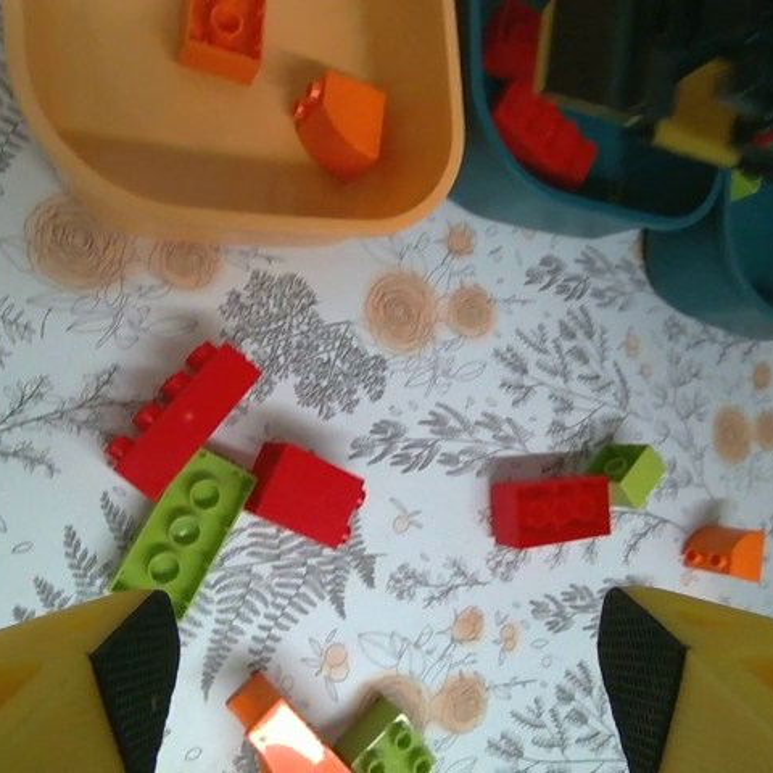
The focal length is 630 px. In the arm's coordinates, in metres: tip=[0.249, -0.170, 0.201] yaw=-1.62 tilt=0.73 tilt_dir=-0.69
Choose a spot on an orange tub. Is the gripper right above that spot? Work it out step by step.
Orange tub: pixel (174, 152)
Spot straight below the gripper: (176, 520)
Gap right in the image: about -0.005 m
Gap up in the image: about 0.154 m
Image right, in the arm's axes = (cos(yaw), sin(yaw)) = (cos(-1.62), sin(-1.62)) = (-0.049, -0.999)
Image up, in the arm's axes = (-sin(yaw), cos(yaw)) = (0.999, -0.049)
Move = gap right * image right + gap up * image up = -0.005 * (-0.049, -0.999) + 0.154 * (0.999, -0.049) = (0.154, -0.003) m
Target = tip + move = (0.249, -0.170) + (0.154, -0.003) = (0.403, -0.173) m
Length of the move = sqrt(0.154^2 + (-0.003)^2) = 0.154 m
Lined up (within 0.02 m)? 0.154 >= 0.02, so no
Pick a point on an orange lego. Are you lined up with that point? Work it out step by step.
Orange lego: pixel (340, 113)
Spot straight below the gripper: (176, 520)
Gap right in the image: about 0.059 m
Gap up in the image: about 0.171 m
Image right, in the arm's axes = (cos(yaw), sin(yaw)) = (cos(-1.62), sin(-1.62)) = (-0.049, -0.999)
Image up, in the arm's axes = (-sin(yaw), cos(yaw)) = (0.999, -0.049)
Move = gap right * image right + gap up * image up = 0.059 * (-0.049, -0.999) + 0.171 * (0.999, -0.049) = (0.168, -0.067) m
Target = tip + move = (0.249, -0.170) + (0.168, -0.067) = (0.417, -0.237) m
Length of the move = sqrt(0.168^2 + (-0.067)^2) = 0.181 m
Lined up (within 0.02 m)? 0.181 >= 0.02, so no
